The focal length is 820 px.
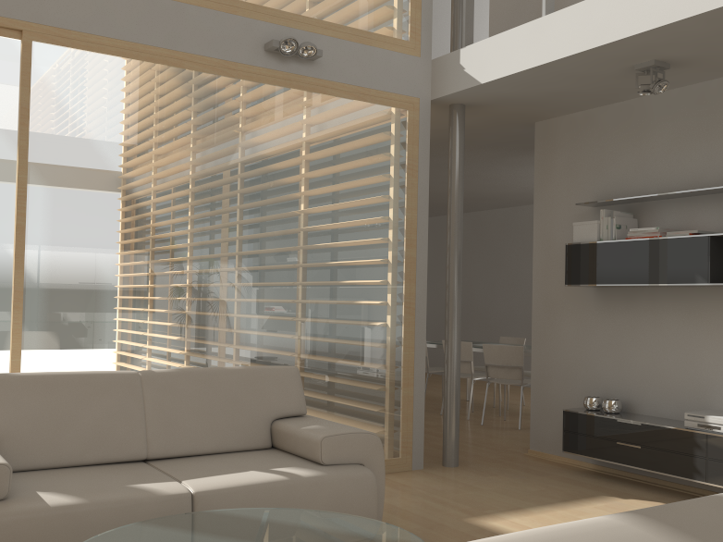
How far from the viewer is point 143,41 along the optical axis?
16.2ft

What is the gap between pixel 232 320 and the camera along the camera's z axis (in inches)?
204

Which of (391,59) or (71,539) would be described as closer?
(71,539)

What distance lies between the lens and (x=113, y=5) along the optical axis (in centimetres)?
483

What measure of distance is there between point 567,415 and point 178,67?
11.6ft

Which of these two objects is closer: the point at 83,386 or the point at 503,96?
the point at 83,386

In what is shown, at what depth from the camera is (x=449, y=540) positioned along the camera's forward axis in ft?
13.6

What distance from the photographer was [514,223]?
12.4m

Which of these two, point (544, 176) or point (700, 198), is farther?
point (544, 176)

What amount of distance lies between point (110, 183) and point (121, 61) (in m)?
0.72

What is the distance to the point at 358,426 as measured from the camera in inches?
223

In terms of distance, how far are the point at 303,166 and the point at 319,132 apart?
26 cm

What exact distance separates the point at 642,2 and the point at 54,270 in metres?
3.55

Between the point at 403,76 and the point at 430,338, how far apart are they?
8.61 m

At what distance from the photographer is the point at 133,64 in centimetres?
489

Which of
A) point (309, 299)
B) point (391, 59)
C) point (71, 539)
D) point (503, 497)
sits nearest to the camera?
point (71, 539)

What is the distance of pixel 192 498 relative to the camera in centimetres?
342

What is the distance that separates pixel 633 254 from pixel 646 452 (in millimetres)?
1294

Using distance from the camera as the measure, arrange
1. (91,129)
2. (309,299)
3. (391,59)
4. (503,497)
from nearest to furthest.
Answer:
1. (91,129)
2. (503,497)
3. (309,299)
4. (391,59)

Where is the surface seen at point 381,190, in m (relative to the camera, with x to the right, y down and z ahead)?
(0.14, -0.57, 5.79)

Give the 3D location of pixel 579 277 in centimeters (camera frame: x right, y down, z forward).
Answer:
(155, 5, 578)

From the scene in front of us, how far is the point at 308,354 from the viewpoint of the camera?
5461 mm

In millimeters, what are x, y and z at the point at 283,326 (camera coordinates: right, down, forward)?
(-508, 365, 5370)
